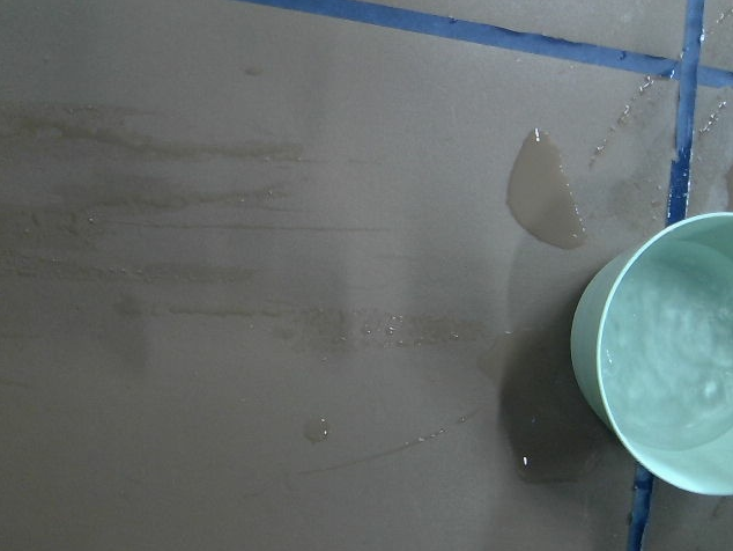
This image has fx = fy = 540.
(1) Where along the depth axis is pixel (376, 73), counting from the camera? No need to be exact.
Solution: 10 inches
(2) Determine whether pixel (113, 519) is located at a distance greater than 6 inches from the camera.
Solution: yes
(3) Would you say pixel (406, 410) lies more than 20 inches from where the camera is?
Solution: no
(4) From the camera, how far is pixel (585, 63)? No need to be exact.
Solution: 11 inches
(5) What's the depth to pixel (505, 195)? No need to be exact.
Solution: 10 inches
